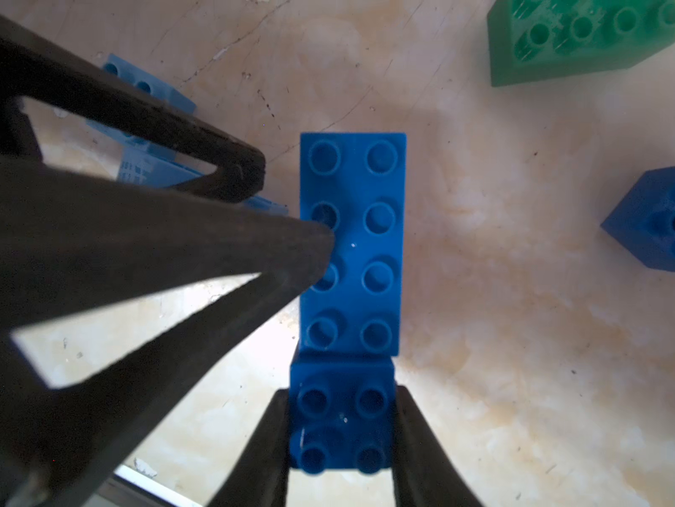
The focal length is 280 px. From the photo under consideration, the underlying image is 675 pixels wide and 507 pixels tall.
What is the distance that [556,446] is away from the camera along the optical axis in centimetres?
14.8

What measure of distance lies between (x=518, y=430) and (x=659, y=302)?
0.091m

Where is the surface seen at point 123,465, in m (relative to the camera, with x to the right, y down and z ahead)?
(-0.121, 0.112, 0.162)

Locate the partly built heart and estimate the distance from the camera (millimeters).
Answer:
(351,242), 86 millimeters

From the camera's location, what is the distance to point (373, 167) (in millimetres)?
86

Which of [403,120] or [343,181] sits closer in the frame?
[343,181]

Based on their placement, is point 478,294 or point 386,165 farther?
point 478,294

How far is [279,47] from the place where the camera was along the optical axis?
14.0 centimetres

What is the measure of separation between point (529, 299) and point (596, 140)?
3.08 inches

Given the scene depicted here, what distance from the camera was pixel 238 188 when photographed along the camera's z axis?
0.103 m

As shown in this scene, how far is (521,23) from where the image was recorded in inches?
4.56

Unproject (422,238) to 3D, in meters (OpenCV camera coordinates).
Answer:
(0.043, -0.007, 0.143)

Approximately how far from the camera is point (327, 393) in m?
0.082

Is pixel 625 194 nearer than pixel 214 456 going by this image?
Yes

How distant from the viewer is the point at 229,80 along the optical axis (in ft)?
0.466

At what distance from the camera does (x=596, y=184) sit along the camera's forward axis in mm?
137

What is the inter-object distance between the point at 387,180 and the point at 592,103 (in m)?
0.126

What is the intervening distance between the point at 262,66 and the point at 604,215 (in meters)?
0.182
